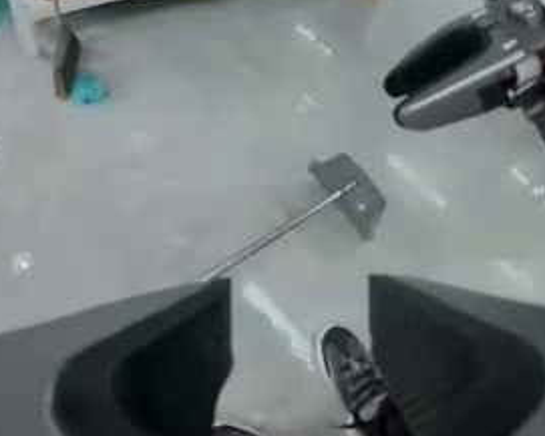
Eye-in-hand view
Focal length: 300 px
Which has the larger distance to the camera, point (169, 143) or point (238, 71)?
point (238, 71)

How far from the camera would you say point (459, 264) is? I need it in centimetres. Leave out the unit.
85.4

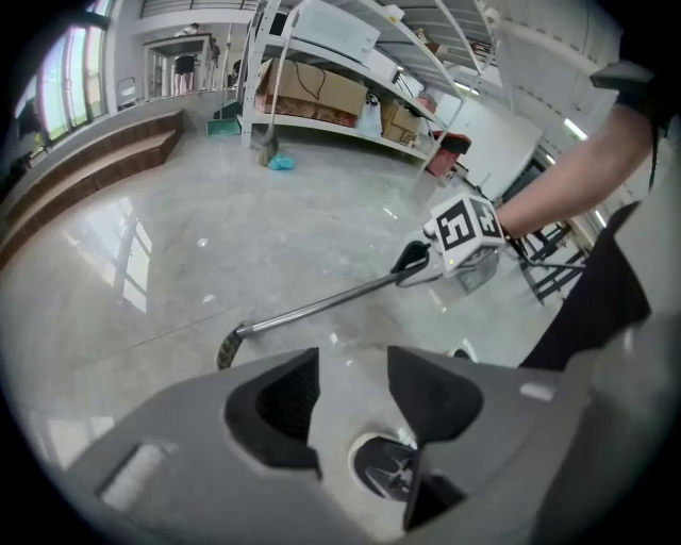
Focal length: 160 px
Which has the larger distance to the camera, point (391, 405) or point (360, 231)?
point (360, 231)

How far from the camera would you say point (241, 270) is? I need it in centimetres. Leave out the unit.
32.8

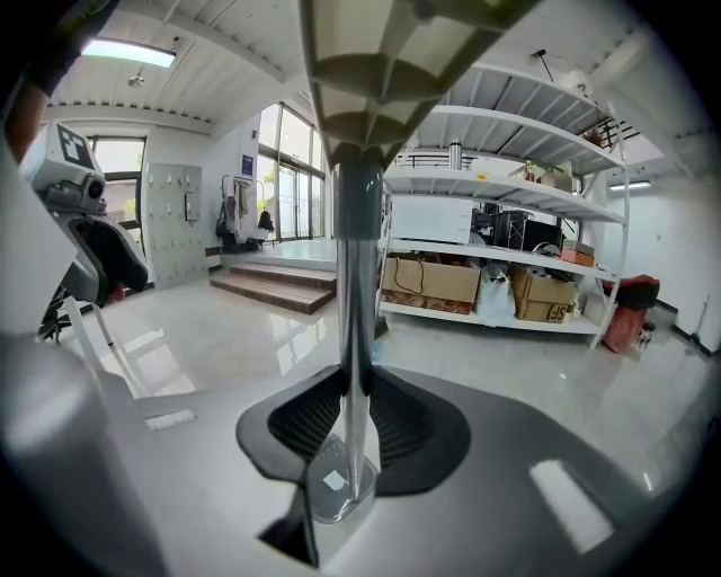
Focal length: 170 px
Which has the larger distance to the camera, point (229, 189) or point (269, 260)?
point (229, 189)

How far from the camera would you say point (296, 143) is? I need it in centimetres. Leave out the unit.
427.8

